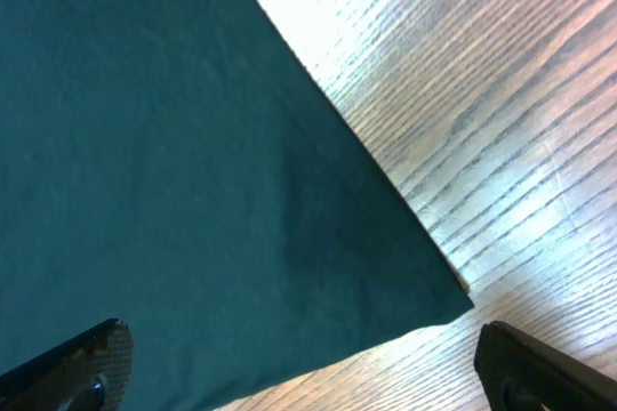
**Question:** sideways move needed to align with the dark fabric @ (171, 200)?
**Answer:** It comes to 0.077 m to the left.

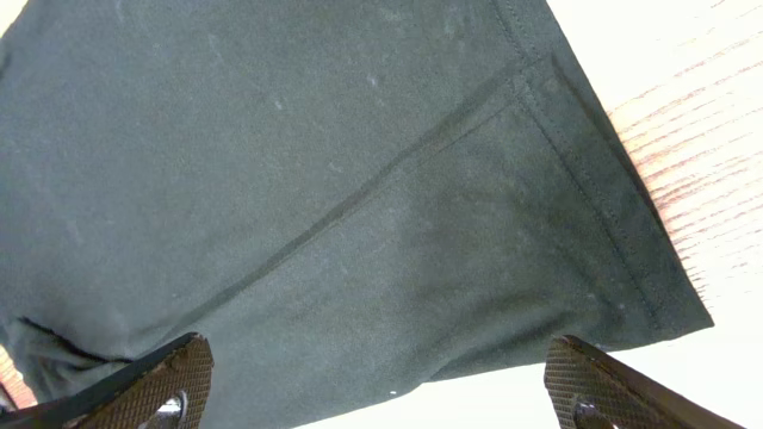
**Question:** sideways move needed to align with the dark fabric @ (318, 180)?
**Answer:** It comes to 0.035 m to the left.

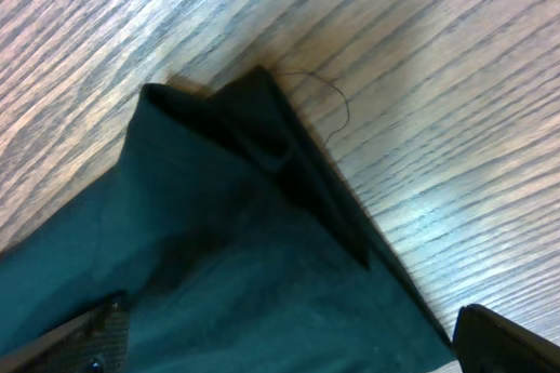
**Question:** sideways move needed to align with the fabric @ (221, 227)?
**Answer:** It comes to 0.033 m to the left.

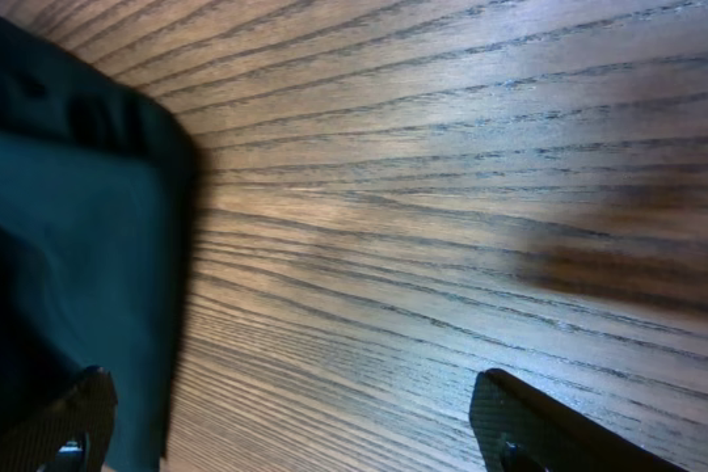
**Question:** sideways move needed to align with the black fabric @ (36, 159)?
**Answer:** It comes to 0.111 m to the left.

